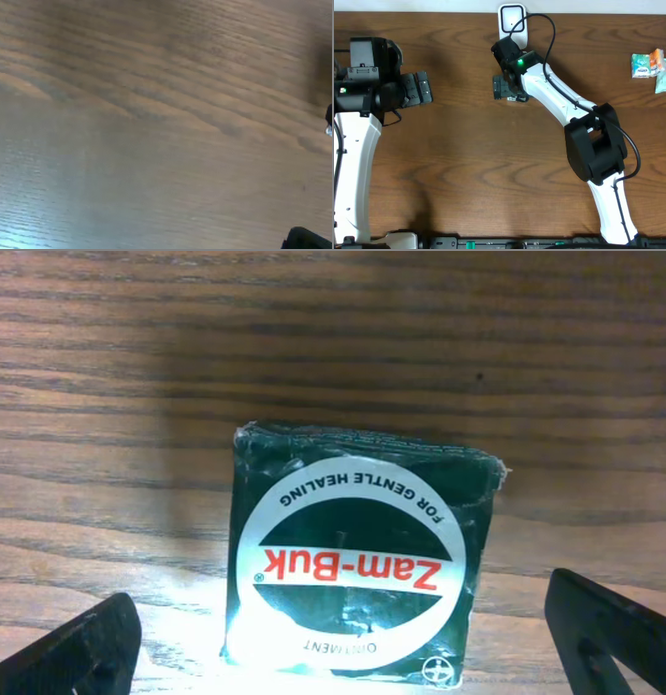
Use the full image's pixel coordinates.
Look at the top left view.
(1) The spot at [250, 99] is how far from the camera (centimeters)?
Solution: That's 35.7 cm.
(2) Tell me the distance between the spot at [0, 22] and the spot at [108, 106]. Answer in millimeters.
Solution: They're about 121 mm apart.
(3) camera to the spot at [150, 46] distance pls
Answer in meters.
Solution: The camera is 0.329 m from the spot at [150, 46].
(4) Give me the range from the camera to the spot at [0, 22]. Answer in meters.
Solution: I'd say 0.290 m.
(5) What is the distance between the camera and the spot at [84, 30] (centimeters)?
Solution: The depth is 31.2 cm.
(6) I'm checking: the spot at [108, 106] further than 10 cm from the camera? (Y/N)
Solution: Y
